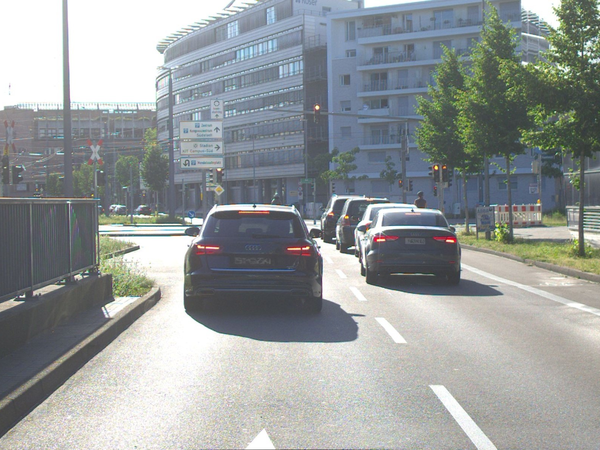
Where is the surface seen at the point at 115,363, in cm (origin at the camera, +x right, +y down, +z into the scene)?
(-170, 127, 1183)

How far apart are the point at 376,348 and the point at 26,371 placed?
4.23 meters

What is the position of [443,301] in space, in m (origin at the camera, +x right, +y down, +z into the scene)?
(2.22, 1.17, 19.84)

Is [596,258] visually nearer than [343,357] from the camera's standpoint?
No

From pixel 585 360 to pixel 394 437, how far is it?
4.62 m

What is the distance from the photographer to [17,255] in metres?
11.9

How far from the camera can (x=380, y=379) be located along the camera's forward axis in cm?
1107

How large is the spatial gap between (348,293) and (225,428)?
41.9 ft

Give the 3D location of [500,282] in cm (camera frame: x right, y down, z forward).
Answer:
(394, 112, 2529)

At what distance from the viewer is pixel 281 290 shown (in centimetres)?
1591

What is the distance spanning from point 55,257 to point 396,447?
6657mm

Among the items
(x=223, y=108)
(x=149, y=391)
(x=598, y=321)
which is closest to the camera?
(x=149, y=391)

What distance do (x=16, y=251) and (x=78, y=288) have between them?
3188 millimetres

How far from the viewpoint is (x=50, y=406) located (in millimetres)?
9398

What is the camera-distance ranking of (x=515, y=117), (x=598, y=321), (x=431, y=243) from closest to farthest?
(x=598, y=321)
(x=431, y=243)
(x=515, y=117)

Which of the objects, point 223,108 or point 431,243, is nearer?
point 431,243

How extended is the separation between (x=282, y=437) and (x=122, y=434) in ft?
3.47

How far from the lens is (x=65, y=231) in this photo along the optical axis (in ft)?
47.4

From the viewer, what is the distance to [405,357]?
1258 centimetres

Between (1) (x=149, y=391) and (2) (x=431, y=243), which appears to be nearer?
(1) (x=149, y=391)

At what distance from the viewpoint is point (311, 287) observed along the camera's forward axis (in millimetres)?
16015

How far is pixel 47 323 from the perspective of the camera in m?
12.5

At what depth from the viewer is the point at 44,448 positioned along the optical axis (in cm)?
789
